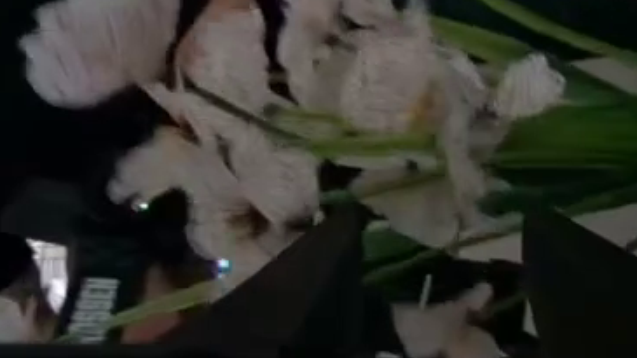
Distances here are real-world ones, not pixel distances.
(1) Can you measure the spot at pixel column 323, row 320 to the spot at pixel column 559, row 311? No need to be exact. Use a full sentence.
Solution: The distance from the spot at pixel column 323, row 320 to the spot at pixel column 559, row 311 is 4 centimeters.
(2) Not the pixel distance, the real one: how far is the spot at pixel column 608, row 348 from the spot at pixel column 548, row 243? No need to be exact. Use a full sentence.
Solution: The spot at pixel column 608, row 348 and the spot at pixel column 548, row 243 sit about 2 centimeters from each other.
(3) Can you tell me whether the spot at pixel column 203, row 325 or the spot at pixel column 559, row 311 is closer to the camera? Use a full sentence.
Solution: Out of the spot at pixel column 203, row 325 and the spot at pixel column 559, row 311, closest to the camera is the spot at pixel column 203, row 325.
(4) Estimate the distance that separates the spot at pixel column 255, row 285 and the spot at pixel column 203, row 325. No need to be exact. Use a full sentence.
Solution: Measured in 3D, the distance from the spot at pixel column 255, row 285 to the spot at pixel column 203, row 325 is 1 centimeter.
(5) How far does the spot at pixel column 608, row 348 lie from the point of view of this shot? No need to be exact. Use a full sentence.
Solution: The z-distance from the camera to the spot at pixel column 608, row 348 is 7 centimeters.
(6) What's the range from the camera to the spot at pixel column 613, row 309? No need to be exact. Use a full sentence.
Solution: The distance between the camera and the spot at pixel column 613, row 309 comes out to 7 centimeters.
